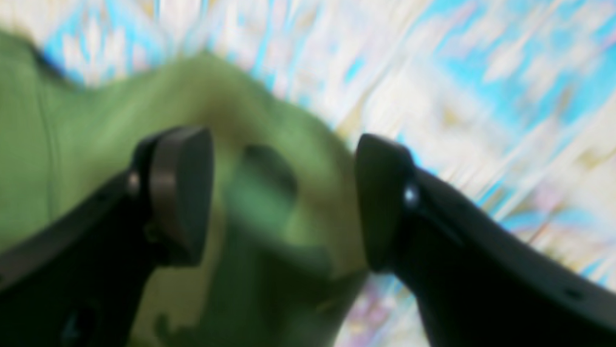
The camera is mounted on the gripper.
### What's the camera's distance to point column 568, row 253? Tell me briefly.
15.6 cm from the camera.

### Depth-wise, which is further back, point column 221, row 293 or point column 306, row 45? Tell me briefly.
Point column 306, row 45 is more distant.

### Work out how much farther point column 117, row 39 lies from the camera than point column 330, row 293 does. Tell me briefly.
Roughly 2.6 cm farther from the camera.

